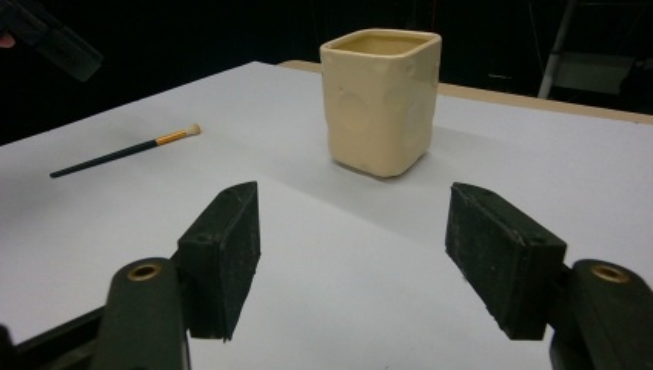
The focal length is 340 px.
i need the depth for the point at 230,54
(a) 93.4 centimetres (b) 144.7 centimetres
(b)
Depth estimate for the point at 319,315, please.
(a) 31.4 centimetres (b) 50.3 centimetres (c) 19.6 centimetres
(c)
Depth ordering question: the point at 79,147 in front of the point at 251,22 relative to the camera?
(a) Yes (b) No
(a)
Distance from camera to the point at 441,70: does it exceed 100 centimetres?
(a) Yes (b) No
(a)
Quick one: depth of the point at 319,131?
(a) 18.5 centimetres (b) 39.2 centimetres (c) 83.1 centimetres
(b)
